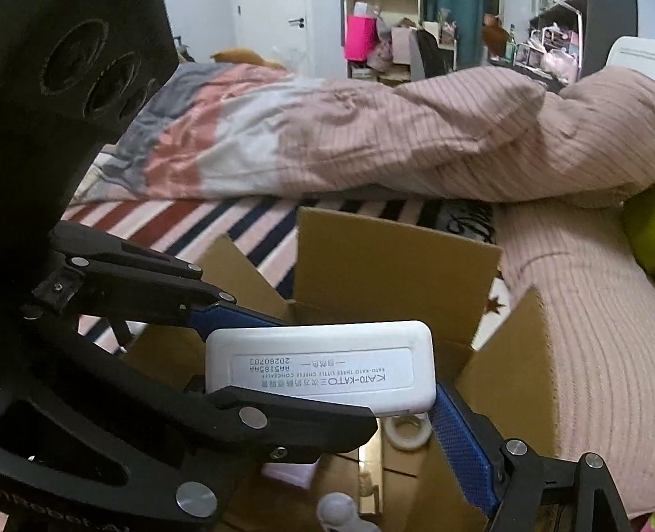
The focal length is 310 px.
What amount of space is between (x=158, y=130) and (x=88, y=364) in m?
0.683

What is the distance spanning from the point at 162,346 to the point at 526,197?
475mm

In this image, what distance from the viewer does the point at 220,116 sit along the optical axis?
0.533 meters

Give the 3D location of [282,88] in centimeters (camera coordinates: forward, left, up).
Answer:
(57.6, 9.2, 38.2)

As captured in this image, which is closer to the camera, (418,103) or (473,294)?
(473,294)

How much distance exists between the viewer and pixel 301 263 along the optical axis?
20.6cm

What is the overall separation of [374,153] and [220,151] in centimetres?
27.7

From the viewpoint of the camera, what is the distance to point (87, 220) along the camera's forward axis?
524 mm

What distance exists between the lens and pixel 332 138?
44.8 centimetres

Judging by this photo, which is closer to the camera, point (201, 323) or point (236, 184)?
point (201, 323)

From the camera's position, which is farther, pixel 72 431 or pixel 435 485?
pixel 435 485

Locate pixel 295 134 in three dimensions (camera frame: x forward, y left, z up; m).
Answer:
(0.474, 0.051, 0.217)

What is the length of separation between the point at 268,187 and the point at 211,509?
0.497 m

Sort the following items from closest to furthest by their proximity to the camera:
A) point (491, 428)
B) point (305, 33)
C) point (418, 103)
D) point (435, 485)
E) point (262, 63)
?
point (491, 428), point (435, 485), point (418, 103), point (262, 63), point (305, 33)

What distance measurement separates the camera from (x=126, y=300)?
9.5cm

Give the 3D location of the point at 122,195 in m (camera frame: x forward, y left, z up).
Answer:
(0.572, 0.455, 0.171)

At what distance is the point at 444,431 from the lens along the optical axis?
8.9 centimetres

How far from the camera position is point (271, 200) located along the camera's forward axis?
54.1cm

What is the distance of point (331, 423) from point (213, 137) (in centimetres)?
57.7

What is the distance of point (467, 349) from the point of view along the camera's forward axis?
185 millimetres

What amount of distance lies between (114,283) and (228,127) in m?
0.522

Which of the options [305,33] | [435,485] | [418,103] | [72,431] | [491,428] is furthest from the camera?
[305,33]

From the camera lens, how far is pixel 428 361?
10.2cm
